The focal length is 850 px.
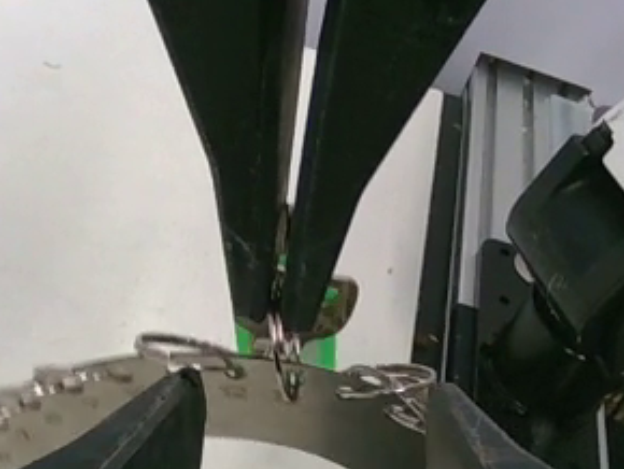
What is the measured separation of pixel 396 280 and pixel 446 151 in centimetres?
13.5

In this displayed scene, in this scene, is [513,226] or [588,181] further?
[513,226]

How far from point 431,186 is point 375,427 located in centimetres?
38.8

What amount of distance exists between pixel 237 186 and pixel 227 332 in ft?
1.01

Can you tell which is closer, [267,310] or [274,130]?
[274,130]

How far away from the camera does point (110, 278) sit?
0.43 metres

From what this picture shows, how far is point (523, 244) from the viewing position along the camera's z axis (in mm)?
375

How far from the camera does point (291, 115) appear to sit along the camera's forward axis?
0.454ft

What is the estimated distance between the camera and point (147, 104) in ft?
1.76

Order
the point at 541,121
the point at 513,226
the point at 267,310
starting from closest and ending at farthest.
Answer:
the point at 267,310
the point at 513,226
the point at 541,121

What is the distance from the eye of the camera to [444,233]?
0.52 m

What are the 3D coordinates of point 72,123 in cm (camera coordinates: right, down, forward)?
(-14.0, -6.4, 50.6)

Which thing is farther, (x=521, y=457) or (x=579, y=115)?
(x=579, y=115)

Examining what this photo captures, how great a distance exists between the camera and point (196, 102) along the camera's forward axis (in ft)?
0.39

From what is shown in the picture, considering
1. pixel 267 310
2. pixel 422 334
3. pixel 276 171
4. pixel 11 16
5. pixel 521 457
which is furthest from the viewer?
pixel 11 16

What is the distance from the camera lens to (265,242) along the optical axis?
0.14 metres

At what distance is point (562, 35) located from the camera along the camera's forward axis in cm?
64.0

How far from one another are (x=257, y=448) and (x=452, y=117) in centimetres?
31.6

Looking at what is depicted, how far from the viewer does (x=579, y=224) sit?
348mm

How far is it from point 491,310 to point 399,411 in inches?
12.22

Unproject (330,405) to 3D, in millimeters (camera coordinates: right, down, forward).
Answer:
(4, 35, 172)

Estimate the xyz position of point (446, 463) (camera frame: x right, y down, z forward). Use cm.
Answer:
(1.9, 3.3, 11.9)

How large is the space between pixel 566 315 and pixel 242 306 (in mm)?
239
